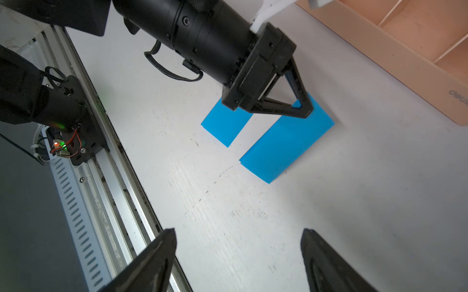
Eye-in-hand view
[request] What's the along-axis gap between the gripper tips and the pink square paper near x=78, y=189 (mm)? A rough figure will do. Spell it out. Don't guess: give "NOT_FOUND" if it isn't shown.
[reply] NOT_FOUND
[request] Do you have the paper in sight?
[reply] yes
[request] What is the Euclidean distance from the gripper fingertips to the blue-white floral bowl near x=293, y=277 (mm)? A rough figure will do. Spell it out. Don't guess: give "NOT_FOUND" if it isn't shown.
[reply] NOT_FOUND
